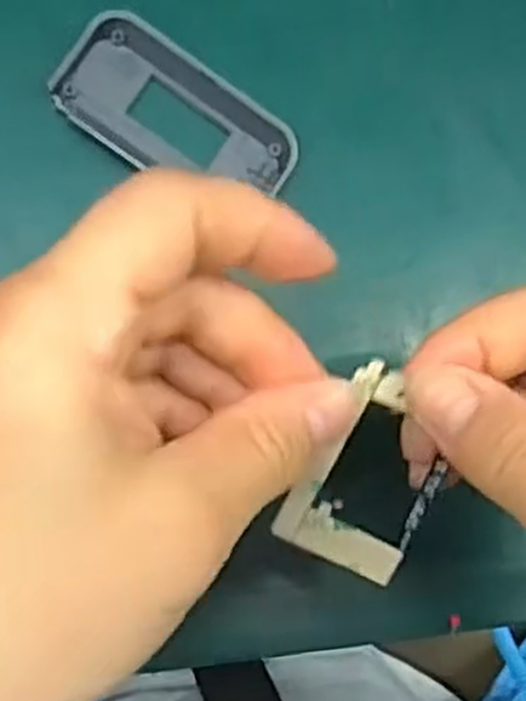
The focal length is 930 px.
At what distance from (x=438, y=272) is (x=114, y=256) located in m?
0.164

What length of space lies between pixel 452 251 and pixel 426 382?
110 millimetres

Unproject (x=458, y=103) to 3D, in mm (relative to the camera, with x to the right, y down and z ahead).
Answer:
(66, -82, 326)

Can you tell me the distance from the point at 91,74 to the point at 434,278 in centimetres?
12.8

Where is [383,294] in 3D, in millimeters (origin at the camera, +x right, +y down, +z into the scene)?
(40, -18, 313)

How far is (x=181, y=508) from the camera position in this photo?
0.175 metres

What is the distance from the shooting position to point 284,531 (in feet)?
0.771

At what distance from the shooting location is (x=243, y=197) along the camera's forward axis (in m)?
0.196

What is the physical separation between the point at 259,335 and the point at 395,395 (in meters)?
0.036

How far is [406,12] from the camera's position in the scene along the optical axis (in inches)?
12.83

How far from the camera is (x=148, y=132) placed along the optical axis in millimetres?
304

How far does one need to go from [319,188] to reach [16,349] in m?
0.166

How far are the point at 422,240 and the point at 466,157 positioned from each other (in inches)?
1.29

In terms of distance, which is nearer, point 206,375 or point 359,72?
point 206,375

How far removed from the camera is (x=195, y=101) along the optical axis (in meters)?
0.309

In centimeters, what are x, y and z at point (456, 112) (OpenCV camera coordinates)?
(6.5, -7.9, 32.5)

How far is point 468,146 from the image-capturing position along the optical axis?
325 millimetres

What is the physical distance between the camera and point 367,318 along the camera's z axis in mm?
311

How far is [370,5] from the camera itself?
1.065 ft
